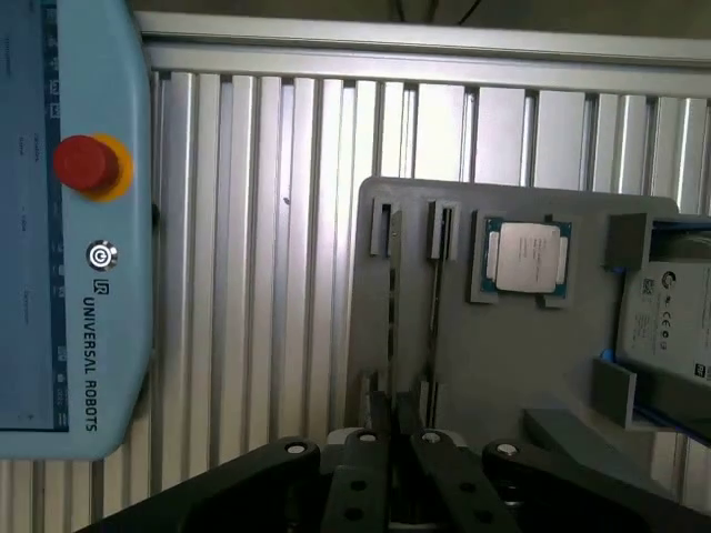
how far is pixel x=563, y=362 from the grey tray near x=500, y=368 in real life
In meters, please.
Around 0.042 meters.

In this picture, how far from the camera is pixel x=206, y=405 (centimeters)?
Around 29.3 centimeters.

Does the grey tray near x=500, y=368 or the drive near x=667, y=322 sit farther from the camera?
The grey tray.

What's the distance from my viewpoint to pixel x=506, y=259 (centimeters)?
Around 26.7 centimeters.

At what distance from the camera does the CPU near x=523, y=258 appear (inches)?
Around 10.5 inches.

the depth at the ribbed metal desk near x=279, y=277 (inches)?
Around 11.5 inches.

